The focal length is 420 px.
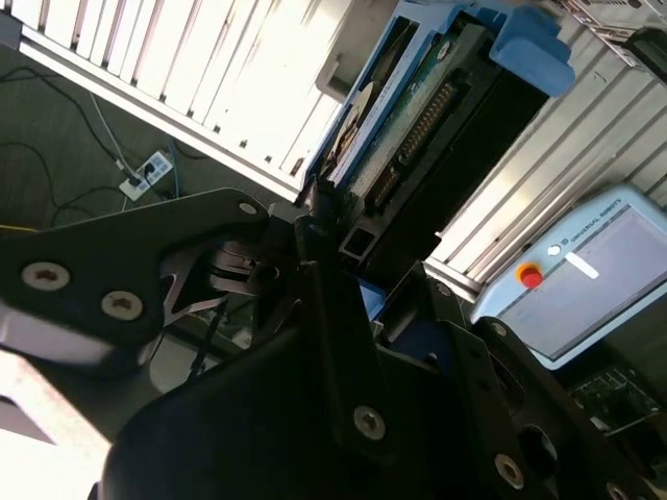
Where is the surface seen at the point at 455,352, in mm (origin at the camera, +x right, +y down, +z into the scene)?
(28, 24, 93)

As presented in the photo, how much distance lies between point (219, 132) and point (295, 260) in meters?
0.512

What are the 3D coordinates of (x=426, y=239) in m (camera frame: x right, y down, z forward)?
(0.028, -0.003, 0.121)

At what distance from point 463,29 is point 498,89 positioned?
2.5cm

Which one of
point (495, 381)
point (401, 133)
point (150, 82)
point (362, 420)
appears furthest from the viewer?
point (150, 82)

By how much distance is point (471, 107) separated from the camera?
104 mm

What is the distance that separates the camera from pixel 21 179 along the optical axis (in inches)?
60.79

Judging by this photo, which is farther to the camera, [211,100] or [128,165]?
[128,165]

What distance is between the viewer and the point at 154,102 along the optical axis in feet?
1.808

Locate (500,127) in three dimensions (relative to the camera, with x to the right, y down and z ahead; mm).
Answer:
(43, -31, 105)

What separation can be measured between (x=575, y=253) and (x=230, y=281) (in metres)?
0.624

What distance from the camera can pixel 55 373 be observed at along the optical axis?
0.064 meters

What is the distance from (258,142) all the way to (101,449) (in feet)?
1.806

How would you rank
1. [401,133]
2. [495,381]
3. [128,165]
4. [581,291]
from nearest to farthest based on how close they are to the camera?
[495,381]
[401,133]
[581,291]
[128,165]

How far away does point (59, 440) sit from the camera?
6.5cm

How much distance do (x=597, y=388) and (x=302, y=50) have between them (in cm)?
208.2

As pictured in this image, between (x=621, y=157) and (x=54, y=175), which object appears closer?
(x=621, y=157)

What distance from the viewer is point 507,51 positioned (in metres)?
0.093

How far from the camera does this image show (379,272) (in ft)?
0.415

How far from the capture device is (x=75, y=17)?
1.652 feet

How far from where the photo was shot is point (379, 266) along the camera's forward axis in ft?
0.411

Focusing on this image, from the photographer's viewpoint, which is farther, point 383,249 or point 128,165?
point 128,165

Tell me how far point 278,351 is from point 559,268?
640 millimetres
